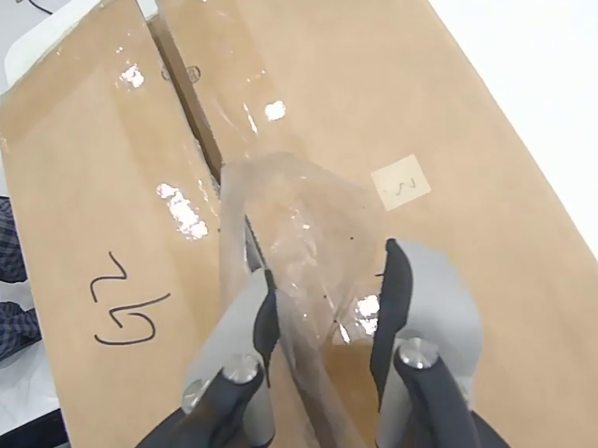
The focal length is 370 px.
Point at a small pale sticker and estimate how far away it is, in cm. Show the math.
Location: (401, 187)
Edge pixels: (378, 192), (423, 172)
Span in pixels = √((423 - 378)² + (192 - 172)²) = 49 px
Physical span ≈ 2.1 cm
Depth = focal length × physical span / span in pixels = 370 × 2.1 / 49 = 15.9 cm
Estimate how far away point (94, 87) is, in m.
0.196
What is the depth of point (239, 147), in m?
0.169
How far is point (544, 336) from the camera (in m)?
0.134
